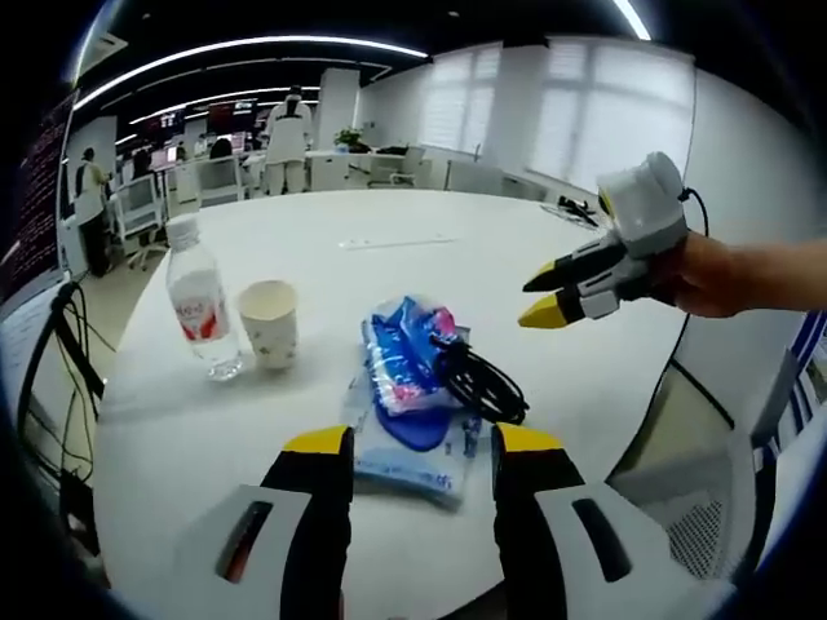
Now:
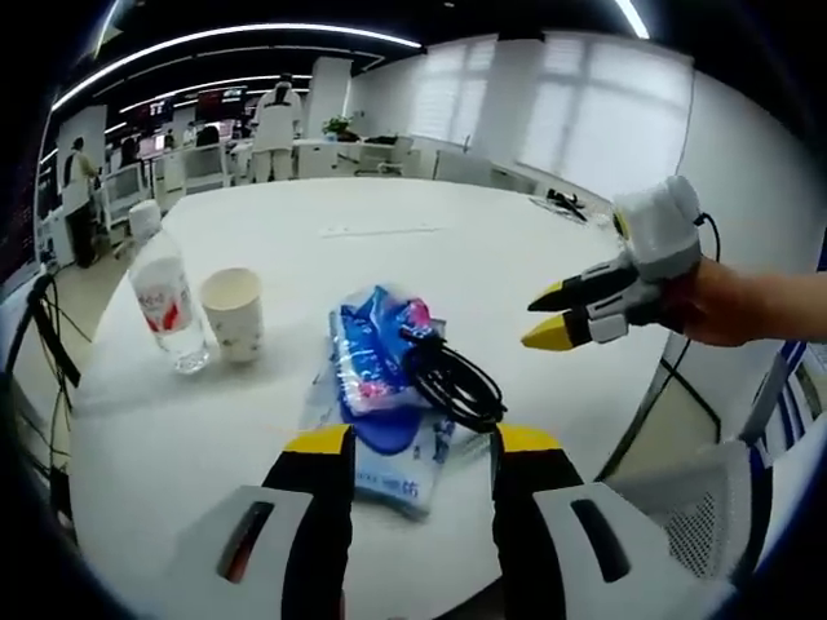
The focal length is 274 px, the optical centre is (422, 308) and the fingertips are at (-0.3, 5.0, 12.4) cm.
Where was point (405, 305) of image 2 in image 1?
[431, 314]
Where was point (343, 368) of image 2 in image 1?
[377, 373]
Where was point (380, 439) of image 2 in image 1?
[414, 437]
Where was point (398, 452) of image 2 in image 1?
[431, 449]
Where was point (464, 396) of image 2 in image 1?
[491, 395]
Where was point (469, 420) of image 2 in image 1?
[497, 417]
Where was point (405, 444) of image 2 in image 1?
[437, 442]
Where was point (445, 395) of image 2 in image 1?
[473, 395]
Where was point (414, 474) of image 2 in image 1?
[446, 468]
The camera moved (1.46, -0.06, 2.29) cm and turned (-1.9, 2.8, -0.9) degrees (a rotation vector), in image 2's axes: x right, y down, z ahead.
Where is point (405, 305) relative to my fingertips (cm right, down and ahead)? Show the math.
Same point in image 1: (431, 314)
Lens distortion: small
Corrected for the turn = (431, 314) rotated by (1.9, -2.8, 0.9) degrees = (418, 305)
Disparity in x = 418 - 405 = 13 px
Pixels from centre = 418 - 422 = -4 px
Depth = (focal length * move right - pixels from centre * move ahead) / disparity = (274 * 1.46 - (-4) * 2.29) / 13 = (400.04 - (-9.16)) / 13 = 409.2 / 13 = 31.5 cm
Right of the camera = (x - centre x) * depth / focal length = (405 - 422) * 31.5 / 274 = -2.0 cm
Down from the camera = (y - centre y) * depth / focal length = (305 - 308) * 31.5 / 274 = -0.3 cm
Offset = (right, down, depth) - fingertips = (-2.0, -0.3, 31.5) - (-0.3, 5.0, 12.4) = (-1.7, -5.3, 19.1) cm
If I closed now, would that point be between the fingertips? no
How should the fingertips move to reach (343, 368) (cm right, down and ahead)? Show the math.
Same point in image 1: (377, 373)
Lens distortion: too large to triangulate
Estimated depth ~ 24.5 cm
Right of the camera ~ -7.4 cm
Down from the camera ~ 5.7 cm
Offset = (right, down, depth) - fingertips = (-7.4, 5.7, 24.5) - (-0.3, 5.0, 12.4) = (-7.1, 0.7, 12.1) cm
If I closed now, would that point be between the fingertips? no
